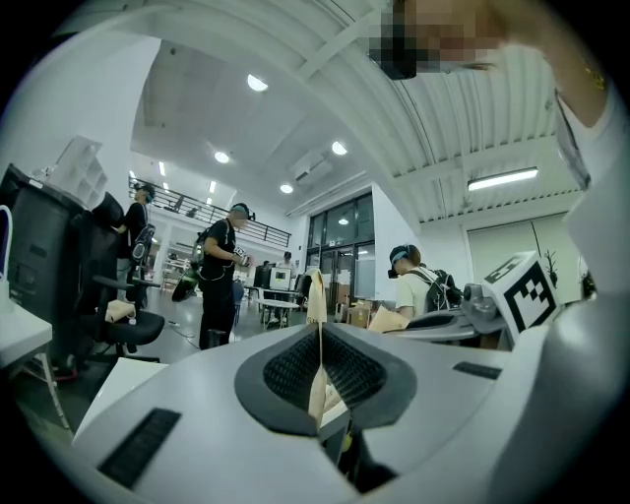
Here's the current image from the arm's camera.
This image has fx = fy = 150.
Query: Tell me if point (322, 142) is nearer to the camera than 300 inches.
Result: yes
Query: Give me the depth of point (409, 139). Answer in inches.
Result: 53.7 inches
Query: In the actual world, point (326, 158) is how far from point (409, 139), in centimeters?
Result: 417.9 centimeters
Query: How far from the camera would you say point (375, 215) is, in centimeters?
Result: 425.0 centimeters
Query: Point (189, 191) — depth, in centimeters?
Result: 520.6 centimeters
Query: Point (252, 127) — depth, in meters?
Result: 3.890 meters
